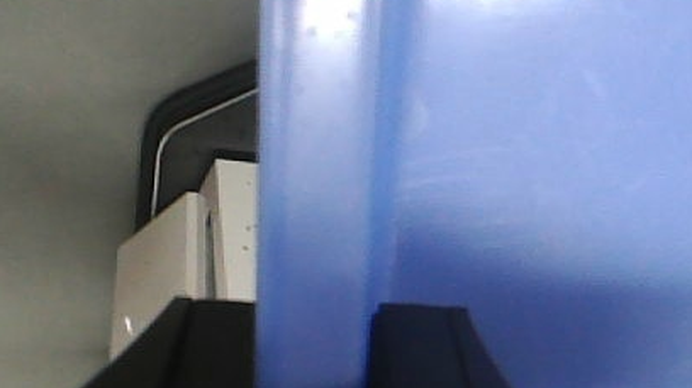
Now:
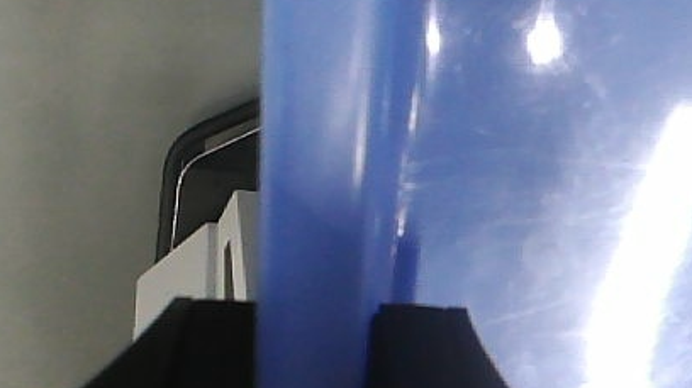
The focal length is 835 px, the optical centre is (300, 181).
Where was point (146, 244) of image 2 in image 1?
[125, 211]
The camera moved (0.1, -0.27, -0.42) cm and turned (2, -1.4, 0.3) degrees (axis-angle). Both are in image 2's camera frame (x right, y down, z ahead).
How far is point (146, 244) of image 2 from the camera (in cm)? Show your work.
Match in image 1: (125, 211)
Lens distortion: small
With the camera's turn undone = (125, 211) rotated by (-2, 1.4, -0.3) degrees = (146, 241)
Shift in y = 241 - 244 = -3 px, too small to triangulate
Estimated depth ≈ 112.2 cm
